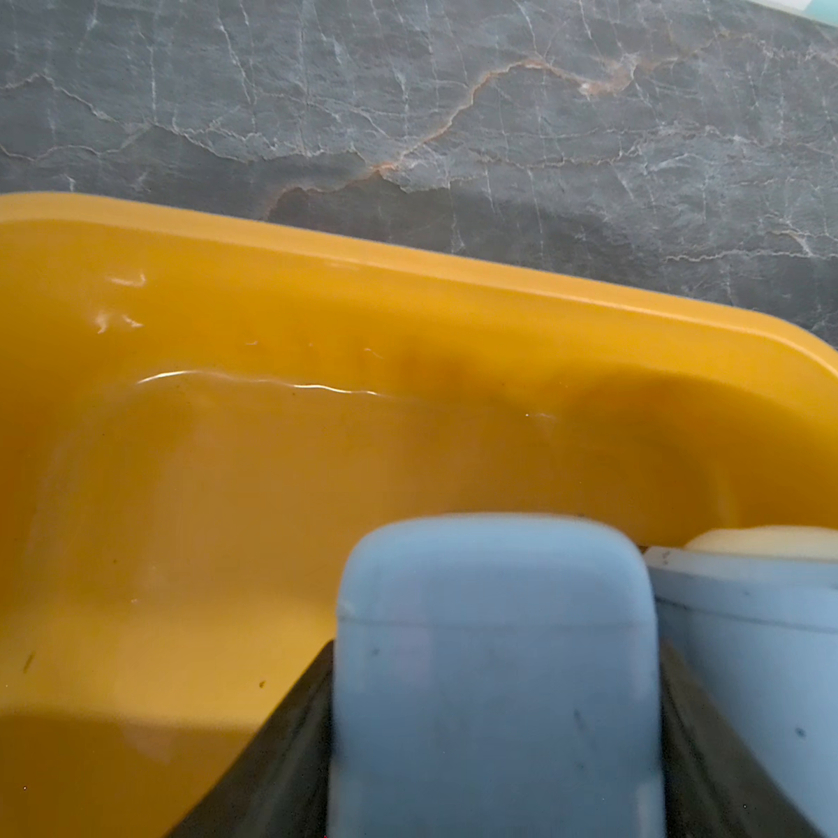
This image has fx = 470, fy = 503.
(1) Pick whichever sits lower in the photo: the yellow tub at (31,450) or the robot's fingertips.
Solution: the robot's fingertips
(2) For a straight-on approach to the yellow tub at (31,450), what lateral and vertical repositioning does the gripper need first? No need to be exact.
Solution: left by 13 centimetres / up by 2 centimetres
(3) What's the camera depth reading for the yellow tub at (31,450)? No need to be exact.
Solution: 13 centimetres
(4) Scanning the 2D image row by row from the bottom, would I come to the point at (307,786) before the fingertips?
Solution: yes
